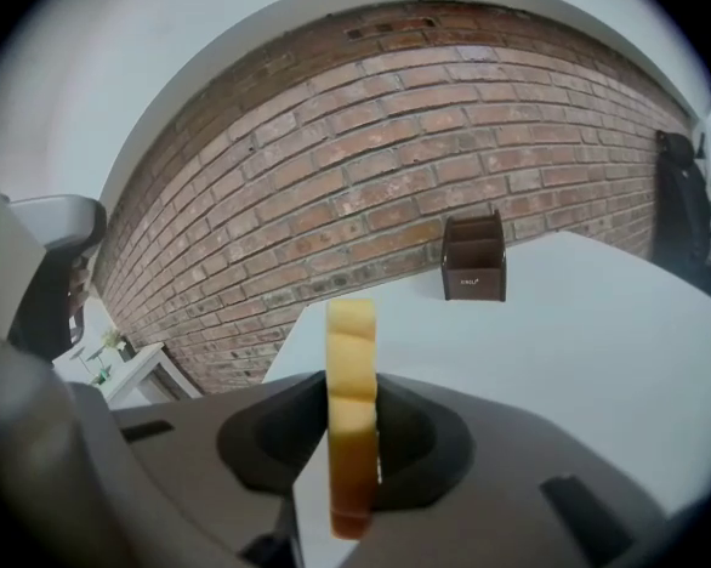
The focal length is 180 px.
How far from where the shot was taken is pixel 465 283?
27.8cm

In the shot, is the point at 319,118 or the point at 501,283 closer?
the point at 501,283

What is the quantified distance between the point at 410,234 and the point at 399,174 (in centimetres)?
13.8

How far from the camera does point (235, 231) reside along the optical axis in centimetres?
44.1

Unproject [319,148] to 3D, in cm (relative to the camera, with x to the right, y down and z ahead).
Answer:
(-7.9, -29.9, 34.8)

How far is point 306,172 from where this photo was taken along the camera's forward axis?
0.373 metres

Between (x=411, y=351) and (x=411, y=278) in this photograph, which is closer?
(x=411, y=351)

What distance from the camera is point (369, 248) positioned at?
43.3 centimetres

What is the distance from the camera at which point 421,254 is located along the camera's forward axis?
42.7 centimetres

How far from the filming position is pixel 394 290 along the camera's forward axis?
0.418 m

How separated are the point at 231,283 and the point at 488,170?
2.504 feet

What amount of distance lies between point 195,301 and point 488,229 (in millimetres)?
893

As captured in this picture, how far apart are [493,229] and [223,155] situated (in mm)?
630

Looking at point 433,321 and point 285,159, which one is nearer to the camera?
point 433,321

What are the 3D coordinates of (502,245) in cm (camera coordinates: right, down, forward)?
(22.8, -5.9, 23.6)

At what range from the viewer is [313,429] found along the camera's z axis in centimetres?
8.8

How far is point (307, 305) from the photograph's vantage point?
0.517 m

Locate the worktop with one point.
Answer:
(580,328)

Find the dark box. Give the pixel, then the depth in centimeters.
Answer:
(472, 257), 26.8 centimeters
